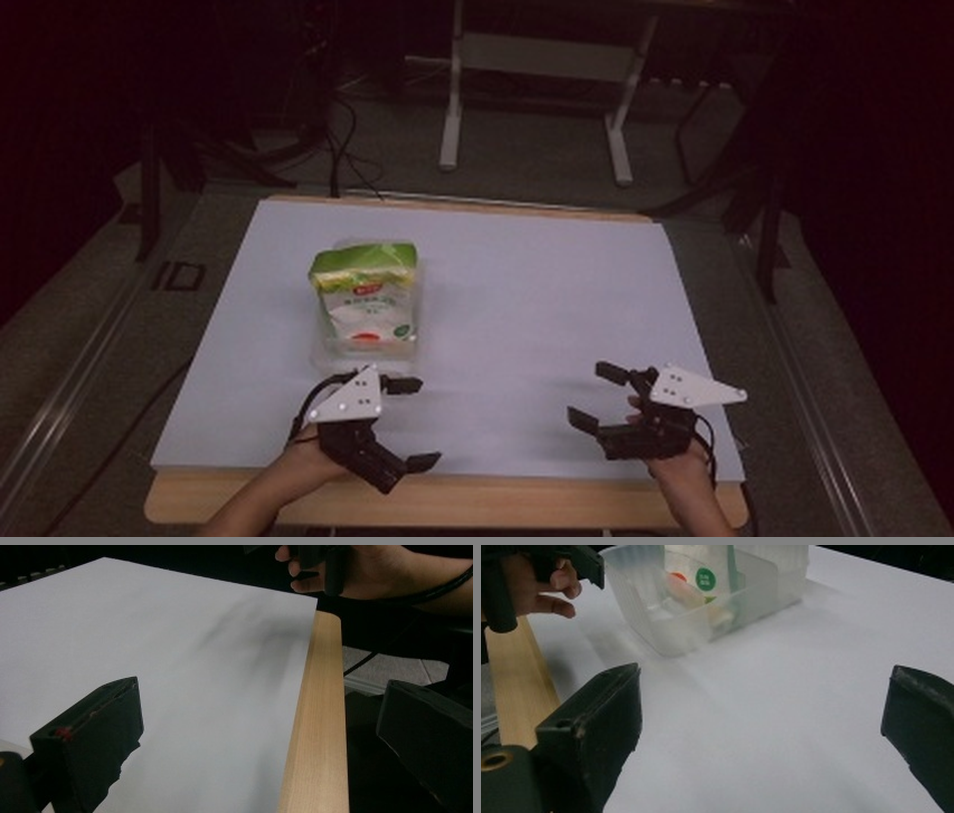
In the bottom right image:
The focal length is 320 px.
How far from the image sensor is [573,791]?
68mm

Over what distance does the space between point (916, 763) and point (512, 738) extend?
0.311m

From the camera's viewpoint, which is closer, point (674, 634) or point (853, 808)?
point (853, 808)

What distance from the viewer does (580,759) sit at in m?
0.065

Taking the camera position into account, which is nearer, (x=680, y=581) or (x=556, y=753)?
(x=556, y=753)

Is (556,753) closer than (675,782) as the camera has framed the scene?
Yes

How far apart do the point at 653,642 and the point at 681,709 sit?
0.096 metres

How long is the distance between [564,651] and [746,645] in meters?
0.217

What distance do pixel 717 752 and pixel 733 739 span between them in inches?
0.64

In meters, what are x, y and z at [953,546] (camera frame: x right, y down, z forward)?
(1.395, -0.778, 1.794)

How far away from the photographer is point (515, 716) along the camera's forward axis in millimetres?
310

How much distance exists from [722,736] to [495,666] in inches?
11.96

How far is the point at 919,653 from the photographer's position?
315 millimetres

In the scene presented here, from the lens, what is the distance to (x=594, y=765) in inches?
2.75

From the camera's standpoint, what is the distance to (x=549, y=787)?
68 mm

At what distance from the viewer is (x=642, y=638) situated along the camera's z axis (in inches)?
15.38

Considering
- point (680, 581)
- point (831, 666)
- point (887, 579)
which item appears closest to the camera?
point (831, 666)

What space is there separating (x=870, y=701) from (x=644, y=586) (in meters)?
0.313

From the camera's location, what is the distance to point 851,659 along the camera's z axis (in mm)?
319

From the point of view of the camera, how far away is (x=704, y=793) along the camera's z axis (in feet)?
0.730

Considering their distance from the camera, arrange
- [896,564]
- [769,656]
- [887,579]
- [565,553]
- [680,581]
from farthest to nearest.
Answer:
1. [896,564]
2. [887,579]
3. [680,581]
4. [769,656]
5. [565,553]

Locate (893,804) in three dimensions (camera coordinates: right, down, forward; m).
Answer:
(0.112, 0.080, 0.201)

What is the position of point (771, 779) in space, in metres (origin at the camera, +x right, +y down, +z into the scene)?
(0.038, 0.070, 0.225)
